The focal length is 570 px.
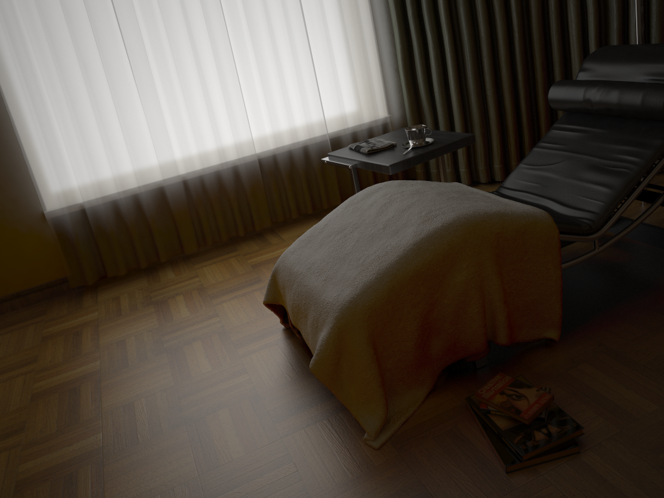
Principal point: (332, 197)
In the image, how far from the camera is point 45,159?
291 centimetres

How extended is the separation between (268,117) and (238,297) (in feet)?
3.71

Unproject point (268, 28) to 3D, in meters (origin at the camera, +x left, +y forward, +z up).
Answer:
(0.36, 3.19, 0.94)

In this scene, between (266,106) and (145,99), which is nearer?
(145,99)

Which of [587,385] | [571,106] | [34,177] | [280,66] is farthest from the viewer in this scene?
[280,66]

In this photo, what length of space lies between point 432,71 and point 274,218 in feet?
4.25

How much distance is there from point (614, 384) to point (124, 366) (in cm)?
178

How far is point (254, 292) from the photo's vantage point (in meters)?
2.71

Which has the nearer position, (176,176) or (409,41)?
(176,176)

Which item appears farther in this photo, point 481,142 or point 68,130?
point 481,142

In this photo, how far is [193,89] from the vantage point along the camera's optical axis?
313 centimetres

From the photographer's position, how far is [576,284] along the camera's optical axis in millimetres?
2214

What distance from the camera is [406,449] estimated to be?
1.58 metres

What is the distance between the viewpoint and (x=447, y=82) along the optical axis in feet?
11.3

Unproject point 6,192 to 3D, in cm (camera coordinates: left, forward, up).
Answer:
(168, 296, 3)

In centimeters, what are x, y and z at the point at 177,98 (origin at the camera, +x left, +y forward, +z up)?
(84, 311, 54)

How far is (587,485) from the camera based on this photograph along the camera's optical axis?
1.36 meters

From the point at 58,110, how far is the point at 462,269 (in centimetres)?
222

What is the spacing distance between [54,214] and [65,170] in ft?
0.79

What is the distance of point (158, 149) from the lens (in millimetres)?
3095

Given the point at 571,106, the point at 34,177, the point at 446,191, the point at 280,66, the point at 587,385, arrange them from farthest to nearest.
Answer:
1. the point at 280,66
2. the point at 34,177
3. the point at 571,106
4. the point at 446,191
5. the point at 587,385

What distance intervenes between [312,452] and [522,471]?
58 centimetres

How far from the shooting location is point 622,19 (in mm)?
2952
